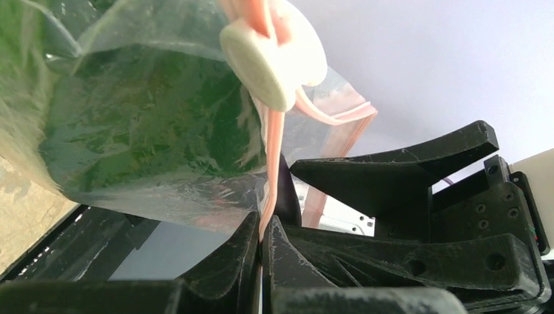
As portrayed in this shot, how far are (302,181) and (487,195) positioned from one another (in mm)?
110

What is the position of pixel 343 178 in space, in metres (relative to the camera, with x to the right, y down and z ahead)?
(0.044, 0.015, 0.211)

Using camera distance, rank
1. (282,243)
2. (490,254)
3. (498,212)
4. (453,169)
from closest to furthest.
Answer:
(282,243)
(490,254)
(498,212)
(453,169)

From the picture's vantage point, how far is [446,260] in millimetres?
143

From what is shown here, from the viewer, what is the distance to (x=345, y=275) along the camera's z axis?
0.173 meters

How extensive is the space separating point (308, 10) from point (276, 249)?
543 mm

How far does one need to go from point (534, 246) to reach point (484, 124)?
0.077 meters

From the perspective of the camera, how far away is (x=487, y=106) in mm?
550

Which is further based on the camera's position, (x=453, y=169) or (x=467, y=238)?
(x=453, y=169)

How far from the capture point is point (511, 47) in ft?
1.570

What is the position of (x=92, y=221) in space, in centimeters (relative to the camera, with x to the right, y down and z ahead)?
(-22.1, 7.7, 38.1)

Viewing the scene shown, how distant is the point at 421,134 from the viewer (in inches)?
24.94

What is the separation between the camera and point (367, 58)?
575 millimetres

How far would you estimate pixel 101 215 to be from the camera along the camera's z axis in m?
0.392

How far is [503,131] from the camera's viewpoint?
0.568 m

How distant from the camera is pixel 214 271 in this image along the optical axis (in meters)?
0.078

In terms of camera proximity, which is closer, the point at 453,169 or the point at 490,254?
the point at 490,254

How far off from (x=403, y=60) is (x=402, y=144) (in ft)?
0.615

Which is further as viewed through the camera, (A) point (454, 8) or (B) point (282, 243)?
(A) point (454, 8)

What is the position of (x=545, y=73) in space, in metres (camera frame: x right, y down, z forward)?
(0.414, -0.128, 0.485)

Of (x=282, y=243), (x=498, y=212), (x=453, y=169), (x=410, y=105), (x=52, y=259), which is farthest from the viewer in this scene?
(x=410, y=105)

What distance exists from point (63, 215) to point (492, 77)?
0.640 meters

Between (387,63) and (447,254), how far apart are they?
0.486 metres
